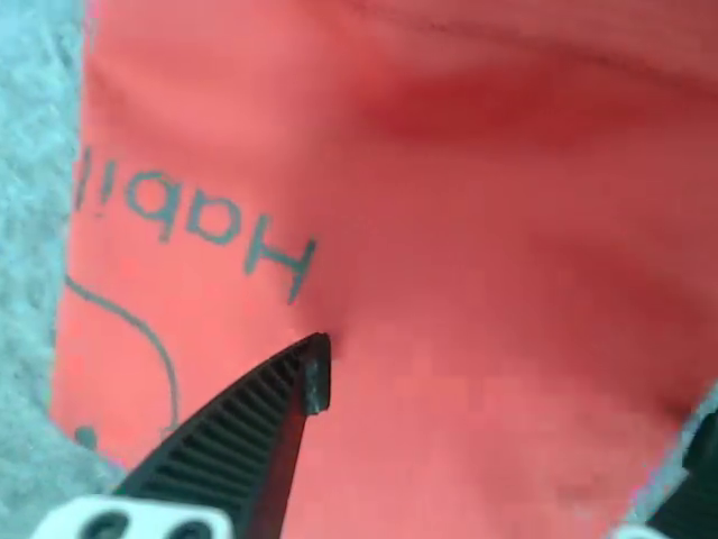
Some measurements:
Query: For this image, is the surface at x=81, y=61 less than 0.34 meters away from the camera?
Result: Yes.
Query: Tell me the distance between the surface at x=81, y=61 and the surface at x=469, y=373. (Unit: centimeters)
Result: About 14.1 centimeters, straight-line.
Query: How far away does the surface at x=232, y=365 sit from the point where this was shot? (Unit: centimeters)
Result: Depth: 14.4 centimeters.
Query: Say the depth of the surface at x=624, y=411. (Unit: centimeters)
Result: The depth is 12.8 centimeters.
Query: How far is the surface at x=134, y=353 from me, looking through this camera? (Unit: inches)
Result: Looks like 5.9 inches.
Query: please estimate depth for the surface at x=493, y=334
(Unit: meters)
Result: Roughly 0.126 meters from the viewpoint.
